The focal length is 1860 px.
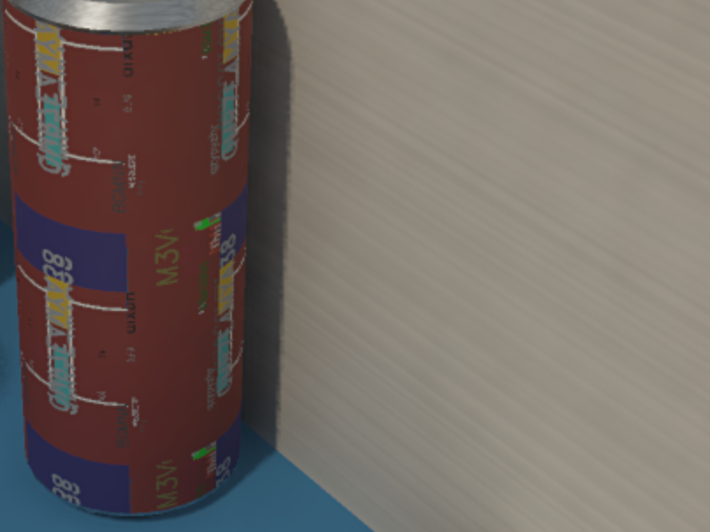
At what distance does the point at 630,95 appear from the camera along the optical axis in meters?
0.331

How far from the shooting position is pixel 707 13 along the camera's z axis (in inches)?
12.25

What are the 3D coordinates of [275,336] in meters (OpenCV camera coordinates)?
(-0.019, 0.017, 0.449)

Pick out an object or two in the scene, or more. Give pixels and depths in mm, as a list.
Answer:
- can (129, 208): 389 mm

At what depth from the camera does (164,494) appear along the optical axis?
43.3cm

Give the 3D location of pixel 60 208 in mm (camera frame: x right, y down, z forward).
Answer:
(-63, -12, 392)

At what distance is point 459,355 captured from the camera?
1.292 ft

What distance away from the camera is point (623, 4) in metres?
0.325

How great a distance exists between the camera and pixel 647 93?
0.328m

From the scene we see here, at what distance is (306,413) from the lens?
44.9 centimetres

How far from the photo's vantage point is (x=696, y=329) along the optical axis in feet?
1.104
